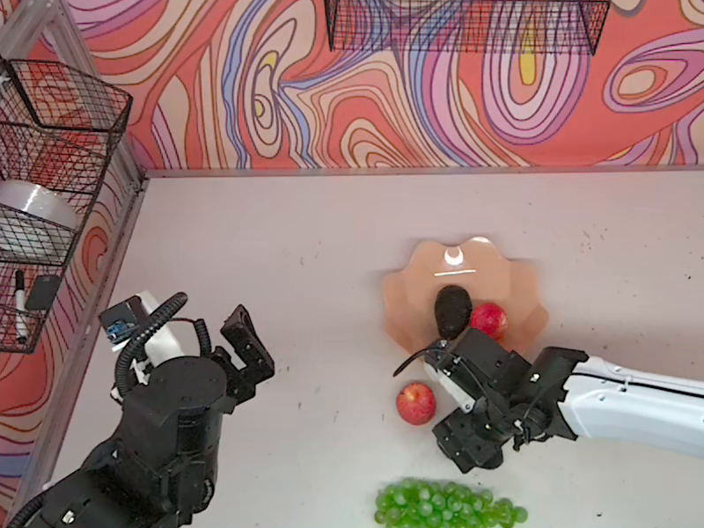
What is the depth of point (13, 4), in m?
0.91
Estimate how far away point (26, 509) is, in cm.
47.1
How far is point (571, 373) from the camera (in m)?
0.62
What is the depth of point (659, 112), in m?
1.19
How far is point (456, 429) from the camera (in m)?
0.77
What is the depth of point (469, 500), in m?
0.81
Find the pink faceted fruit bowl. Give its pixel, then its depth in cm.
(409, 290), 102.1 cm
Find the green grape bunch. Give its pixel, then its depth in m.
(405, 509), 0.803 m
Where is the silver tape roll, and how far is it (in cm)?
(54, 205), 74.8 cm
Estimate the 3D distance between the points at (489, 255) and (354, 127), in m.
0.37
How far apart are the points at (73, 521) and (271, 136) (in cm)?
84.8
